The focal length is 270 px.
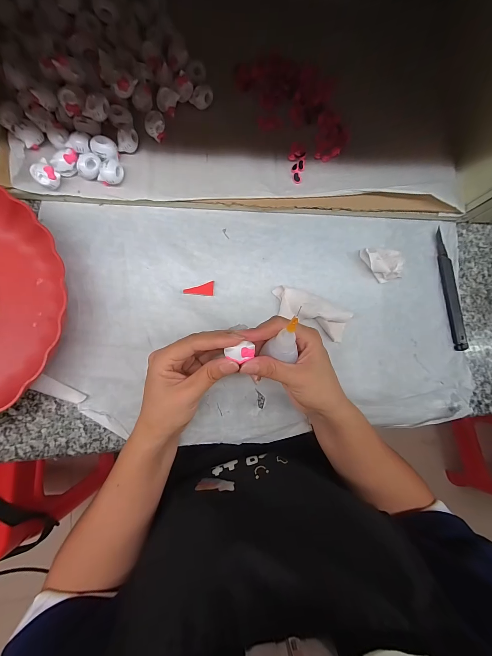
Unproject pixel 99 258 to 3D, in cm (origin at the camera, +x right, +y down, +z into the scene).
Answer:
(-16.1, -7.6, 29.7)

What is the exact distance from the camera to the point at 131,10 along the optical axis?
30.3 cm

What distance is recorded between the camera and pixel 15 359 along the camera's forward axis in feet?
0.91

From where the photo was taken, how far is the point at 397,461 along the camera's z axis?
0.976 feet

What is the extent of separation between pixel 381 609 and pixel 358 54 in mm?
640

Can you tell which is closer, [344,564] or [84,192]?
[344,564]

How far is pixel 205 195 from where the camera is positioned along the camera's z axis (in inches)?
11.97

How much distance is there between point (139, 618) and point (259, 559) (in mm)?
89

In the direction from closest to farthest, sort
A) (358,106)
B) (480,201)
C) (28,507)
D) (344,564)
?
(344,564), (480,201), (358,106), (28,507)

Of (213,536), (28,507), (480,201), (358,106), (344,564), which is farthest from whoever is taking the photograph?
(28,507)

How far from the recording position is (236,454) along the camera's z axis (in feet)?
1.08

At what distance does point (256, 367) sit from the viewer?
22.5 cm

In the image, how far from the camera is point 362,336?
325mm

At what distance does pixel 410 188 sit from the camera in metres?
0.33

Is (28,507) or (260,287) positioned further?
(28,507)

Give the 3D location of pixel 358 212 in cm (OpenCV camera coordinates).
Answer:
(14.1, -14.4, 33.8)

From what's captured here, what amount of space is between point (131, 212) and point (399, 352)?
0.36 meters

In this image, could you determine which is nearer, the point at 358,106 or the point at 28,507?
the point at 358,106

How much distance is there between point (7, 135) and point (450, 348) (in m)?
0.56

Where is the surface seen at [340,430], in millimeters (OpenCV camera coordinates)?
(90, 98, 259)

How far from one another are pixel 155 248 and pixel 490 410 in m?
0.47

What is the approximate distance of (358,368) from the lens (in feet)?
1.05

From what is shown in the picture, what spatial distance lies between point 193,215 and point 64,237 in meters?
0.14
